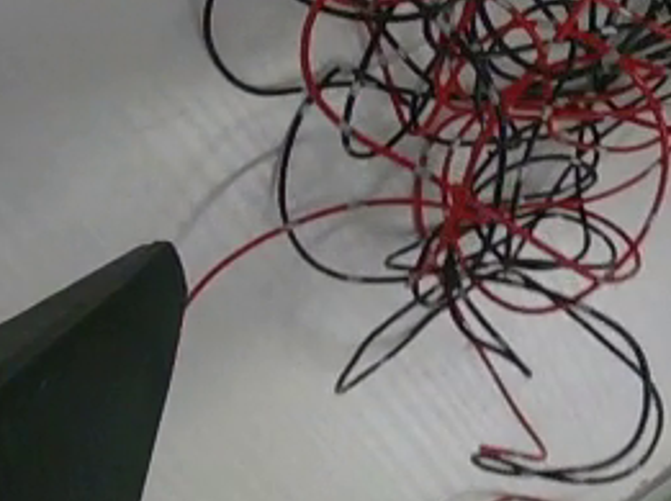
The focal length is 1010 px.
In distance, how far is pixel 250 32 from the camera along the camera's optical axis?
8.13 inches

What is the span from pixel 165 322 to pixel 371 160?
9.0 cm

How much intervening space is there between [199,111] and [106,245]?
3.5 centimetres

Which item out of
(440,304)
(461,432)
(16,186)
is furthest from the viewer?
(461,432)

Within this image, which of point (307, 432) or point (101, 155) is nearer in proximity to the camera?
point (101, 155)

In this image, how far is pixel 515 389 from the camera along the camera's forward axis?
268 mm

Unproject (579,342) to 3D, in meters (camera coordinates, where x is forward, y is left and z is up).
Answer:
(0.267, -0.063, -0.025)

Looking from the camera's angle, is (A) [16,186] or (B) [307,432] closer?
(A) [16,186]

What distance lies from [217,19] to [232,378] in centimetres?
8.6

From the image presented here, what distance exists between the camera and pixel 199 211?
0.725ft

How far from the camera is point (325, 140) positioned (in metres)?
0.222

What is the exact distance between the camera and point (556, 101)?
0.231 metres

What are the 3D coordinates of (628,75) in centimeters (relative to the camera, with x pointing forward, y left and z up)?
(23.4, -6.9, 4.2)

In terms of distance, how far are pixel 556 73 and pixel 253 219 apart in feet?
0.253

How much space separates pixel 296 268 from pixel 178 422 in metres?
0.046

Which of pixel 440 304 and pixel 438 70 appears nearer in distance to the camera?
pixel 438 70

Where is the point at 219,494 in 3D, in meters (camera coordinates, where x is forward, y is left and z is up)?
(0.255, 0.029, -0.059)

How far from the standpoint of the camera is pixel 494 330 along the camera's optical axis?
25.7 centimetres

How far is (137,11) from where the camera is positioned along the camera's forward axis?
0.199 metres

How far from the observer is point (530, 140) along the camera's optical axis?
0.235 meters

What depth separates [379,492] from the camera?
0.885ft

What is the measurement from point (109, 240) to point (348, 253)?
0.053 metres

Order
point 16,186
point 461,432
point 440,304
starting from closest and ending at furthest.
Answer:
1. point 16,186
2. point 440,304
3. point 461,432
